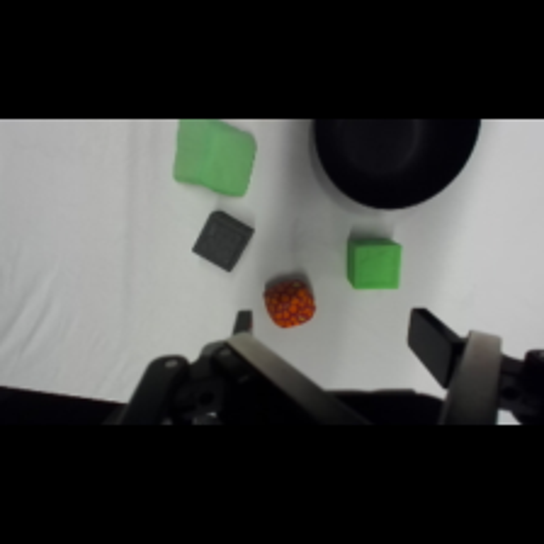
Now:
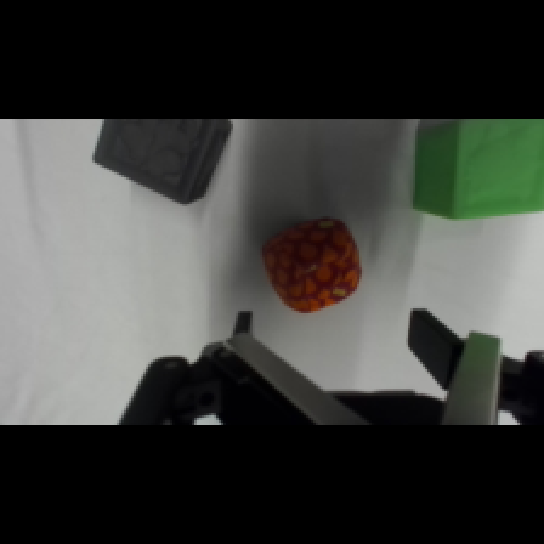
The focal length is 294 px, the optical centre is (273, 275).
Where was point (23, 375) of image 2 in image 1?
[122, 350]
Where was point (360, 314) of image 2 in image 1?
[315, 332]
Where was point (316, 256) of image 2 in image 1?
[289, 300]
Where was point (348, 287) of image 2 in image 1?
[306, 316]
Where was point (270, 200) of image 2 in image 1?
[270, 267]
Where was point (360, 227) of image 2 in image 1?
[317, 284]
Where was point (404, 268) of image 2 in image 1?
[340, 308]
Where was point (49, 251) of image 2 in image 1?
[151, 283]
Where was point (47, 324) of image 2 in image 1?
[141, 322]
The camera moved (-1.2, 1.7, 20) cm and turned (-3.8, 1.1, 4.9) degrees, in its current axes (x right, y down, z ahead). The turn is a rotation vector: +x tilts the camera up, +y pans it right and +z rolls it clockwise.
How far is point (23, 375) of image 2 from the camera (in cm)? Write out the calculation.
In image 1: (122, 350)
Lens distortion: small
Without the rotation = (122, 350) rotated by (3.8, -1.1, -4.9) degrees = (123, 343)
Disparity in x = 123 - 23 = 100 px
Pixels from centre = 123 - 273 = -150 px
Depth = (focal length * move right - pixels from centre * move ahead) / disparity = (294 * (-1.2) - (-150) * 20) / 100 = (-352.8 - (-3000)) / 100 = 2647.2 / 100 = 26.5 cm
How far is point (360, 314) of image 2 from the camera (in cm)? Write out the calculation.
In image 1: (315, 332)
Lens distortion: small
Without the rotation = (315, 332) rotated by (3.8, -1.1, -4.9) degrees = (313, 308)
Disparity in x = 313 - 360 = -47 px
Pixels from centre = 313 - 273 = 40 px
Depth = (focal length * move right - pixels from centre * move ahead) / disparity = (294 * (-1.2) - 40 * 20) / (-47) = (-352.8 - 800) / (-47) = -1152.8 / (-47) = 24.5 cm
